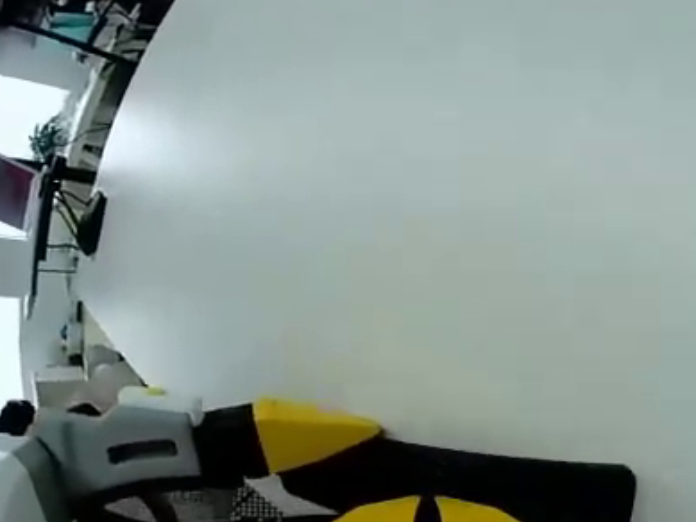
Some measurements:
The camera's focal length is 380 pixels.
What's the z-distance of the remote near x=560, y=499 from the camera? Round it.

Around 9 centimeters

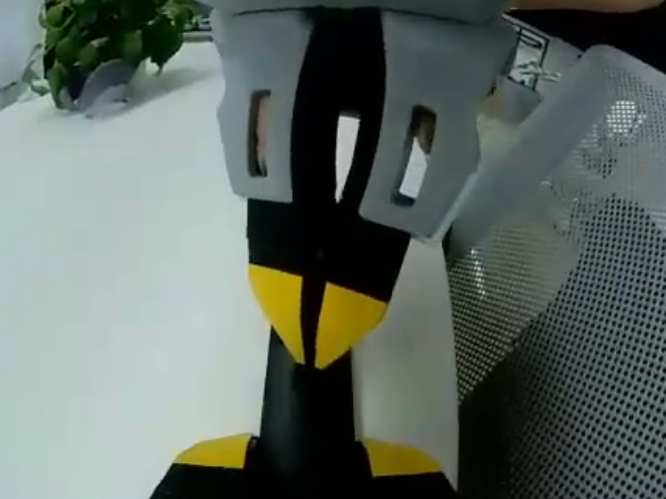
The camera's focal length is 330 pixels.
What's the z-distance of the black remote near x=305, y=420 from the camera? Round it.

Around 11 centimeters

